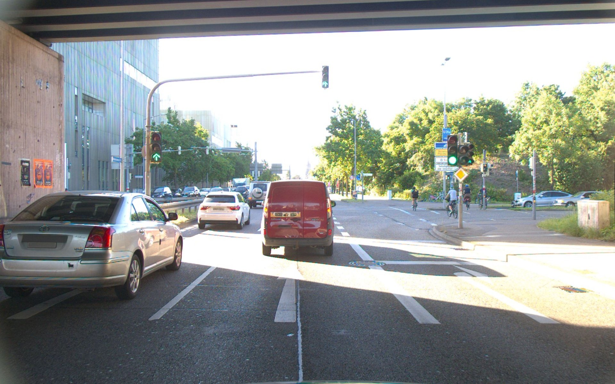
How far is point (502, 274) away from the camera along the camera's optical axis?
9.78 m

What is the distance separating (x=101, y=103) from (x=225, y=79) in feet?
182

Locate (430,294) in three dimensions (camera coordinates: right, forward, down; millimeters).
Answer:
(1783, 7832, 1527)

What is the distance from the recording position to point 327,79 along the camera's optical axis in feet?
65.6

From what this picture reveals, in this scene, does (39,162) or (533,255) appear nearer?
(533,255)

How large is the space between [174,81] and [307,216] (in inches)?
424

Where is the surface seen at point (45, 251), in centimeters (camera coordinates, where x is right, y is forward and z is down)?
(-299, 580, 67)

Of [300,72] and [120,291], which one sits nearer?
[120,291]

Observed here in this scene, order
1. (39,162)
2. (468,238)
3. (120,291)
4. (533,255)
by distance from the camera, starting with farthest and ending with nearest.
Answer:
(468,238) > (39,162) > (533,255) > (120,291)

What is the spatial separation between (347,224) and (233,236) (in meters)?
7.40

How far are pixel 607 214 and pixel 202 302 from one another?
12583 millimetres

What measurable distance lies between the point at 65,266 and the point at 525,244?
11.3 m

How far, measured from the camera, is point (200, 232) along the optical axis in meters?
18.7

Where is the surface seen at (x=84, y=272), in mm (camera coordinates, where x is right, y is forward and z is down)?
(-2662, 6027, 927)

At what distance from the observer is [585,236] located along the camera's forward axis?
1511 centimetres

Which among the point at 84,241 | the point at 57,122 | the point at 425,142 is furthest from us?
the point at 425,142

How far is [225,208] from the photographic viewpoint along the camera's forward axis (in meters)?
19.3

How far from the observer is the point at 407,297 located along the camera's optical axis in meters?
7.62

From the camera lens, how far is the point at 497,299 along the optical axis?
299 inches

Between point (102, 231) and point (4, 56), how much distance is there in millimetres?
6894

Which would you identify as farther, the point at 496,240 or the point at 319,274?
the point at 496,240

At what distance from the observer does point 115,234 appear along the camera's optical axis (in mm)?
6580

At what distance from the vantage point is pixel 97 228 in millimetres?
6360
